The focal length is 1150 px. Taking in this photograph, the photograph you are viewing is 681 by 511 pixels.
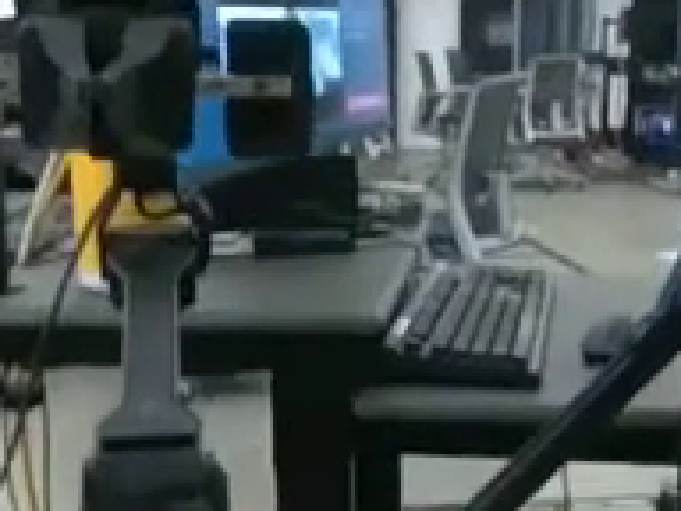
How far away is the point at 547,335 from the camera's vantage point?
124.0 centimetres

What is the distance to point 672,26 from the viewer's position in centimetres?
515.4

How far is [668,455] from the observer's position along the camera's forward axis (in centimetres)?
102.4

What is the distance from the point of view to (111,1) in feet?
1.777

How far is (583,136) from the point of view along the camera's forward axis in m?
5.250

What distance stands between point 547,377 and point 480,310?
0.564ft

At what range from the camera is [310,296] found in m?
1.149

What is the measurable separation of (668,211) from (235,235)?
389.3cm

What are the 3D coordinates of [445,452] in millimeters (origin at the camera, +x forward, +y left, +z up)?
(1052, -94, -182)

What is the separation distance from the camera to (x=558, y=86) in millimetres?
5177

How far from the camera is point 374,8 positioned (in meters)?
1.470

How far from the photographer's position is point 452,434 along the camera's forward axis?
103.8 cm

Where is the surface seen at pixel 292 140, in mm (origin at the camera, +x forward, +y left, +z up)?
(553, 24, 53)

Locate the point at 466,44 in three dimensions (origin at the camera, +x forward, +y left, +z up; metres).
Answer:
(5.016, -0.516, 0.875)
